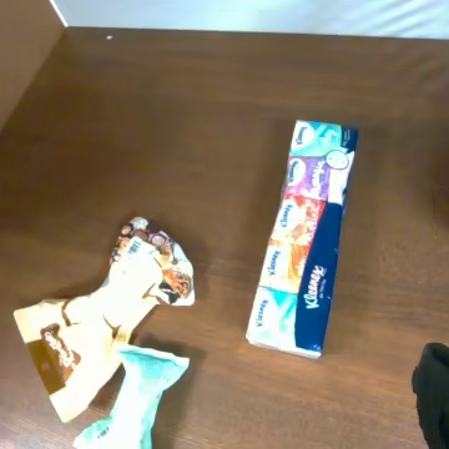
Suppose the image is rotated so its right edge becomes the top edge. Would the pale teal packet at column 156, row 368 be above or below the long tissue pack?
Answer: Below
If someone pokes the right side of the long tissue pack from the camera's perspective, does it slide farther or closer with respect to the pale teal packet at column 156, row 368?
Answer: Closer
